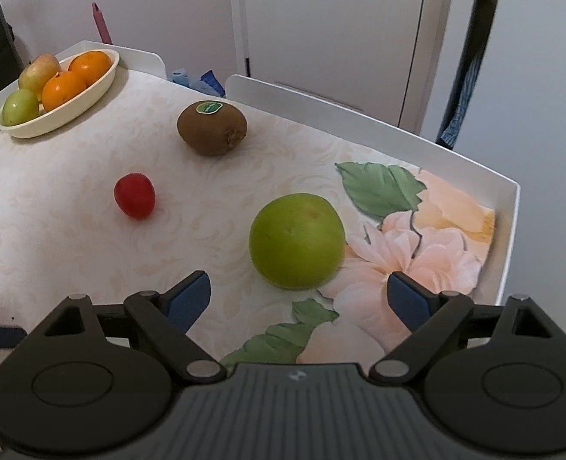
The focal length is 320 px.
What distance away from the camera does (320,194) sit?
227 mm

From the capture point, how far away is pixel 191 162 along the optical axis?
9.89 inches

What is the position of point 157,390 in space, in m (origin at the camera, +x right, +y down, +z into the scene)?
(-0.024, 0.032, 0.053)

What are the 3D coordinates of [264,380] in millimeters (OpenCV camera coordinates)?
(-4, 30, 59)

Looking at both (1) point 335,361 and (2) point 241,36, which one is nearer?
(1) point 335,361

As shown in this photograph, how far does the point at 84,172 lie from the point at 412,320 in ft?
0.932

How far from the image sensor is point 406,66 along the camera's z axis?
3.106ft

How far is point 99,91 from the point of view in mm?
309

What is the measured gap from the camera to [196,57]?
3.868 feet

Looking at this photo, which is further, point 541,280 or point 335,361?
point 541,280

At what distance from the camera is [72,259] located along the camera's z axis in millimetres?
197

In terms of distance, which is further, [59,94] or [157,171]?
[59,94]

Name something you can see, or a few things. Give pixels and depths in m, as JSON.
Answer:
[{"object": "green apple", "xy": [296, 240], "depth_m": 0.157}, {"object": "bowl", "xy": [90, 100], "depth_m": 0.303}]

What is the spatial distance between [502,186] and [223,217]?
0.197 meters

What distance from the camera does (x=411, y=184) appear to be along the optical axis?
0.217 m

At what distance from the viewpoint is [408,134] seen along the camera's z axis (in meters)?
0.208

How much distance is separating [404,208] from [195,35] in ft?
4.152

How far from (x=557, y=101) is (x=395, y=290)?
0.716 feet
